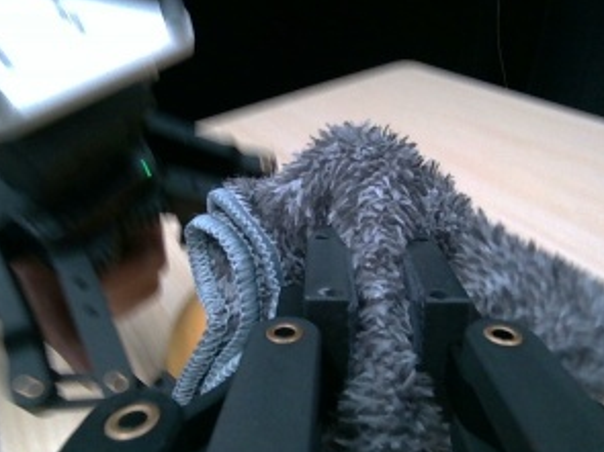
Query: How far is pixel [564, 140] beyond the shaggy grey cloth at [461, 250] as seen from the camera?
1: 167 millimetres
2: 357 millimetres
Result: 2
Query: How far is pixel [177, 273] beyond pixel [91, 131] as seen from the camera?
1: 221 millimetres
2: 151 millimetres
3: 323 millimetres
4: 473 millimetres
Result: 1
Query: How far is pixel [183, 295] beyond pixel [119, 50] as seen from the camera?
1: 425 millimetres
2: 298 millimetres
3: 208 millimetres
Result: 3
